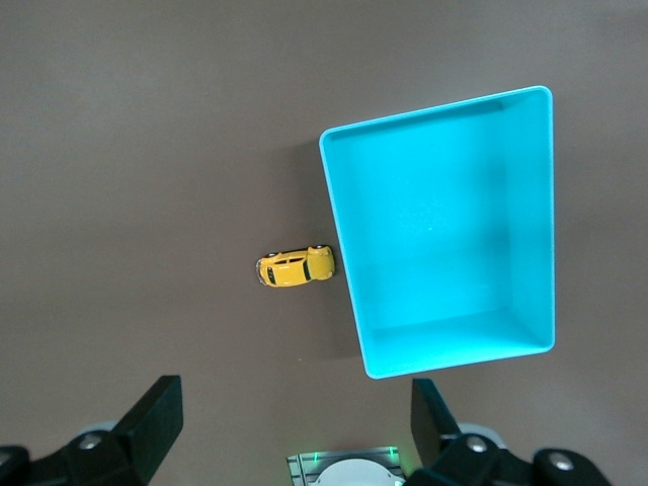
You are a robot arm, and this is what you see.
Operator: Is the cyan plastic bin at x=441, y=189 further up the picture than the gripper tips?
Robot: yes
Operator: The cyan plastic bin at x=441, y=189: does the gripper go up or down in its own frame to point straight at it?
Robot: up
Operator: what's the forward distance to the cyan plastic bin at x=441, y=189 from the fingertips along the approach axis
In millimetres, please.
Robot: 373
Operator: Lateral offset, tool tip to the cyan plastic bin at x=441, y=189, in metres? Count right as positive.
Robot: +0.169
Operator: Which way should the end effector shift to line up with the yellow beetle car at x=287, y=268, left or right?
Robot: left
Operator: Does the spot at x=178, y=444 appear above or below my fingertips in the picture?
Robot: below
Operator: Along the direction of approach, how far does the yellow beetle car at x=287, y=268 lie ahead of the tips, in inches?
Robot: 14.3
